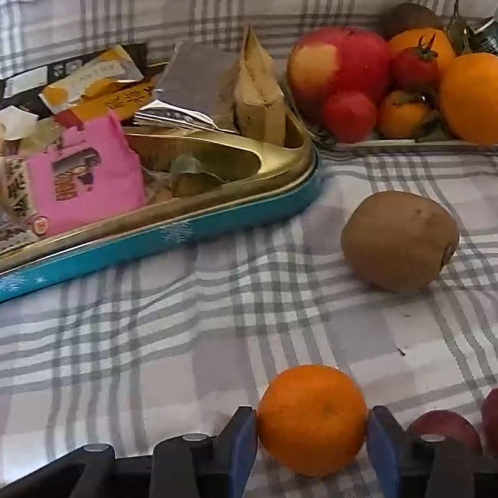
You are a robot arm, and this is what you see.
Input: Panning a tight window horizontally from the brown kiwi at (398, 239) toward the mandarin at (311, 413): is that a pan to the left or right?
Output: left
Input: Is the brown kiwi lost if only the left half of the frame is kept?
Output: yes
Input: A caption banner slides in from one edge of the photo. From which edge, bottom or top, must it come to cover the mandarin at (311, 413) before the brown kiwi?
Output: bottom
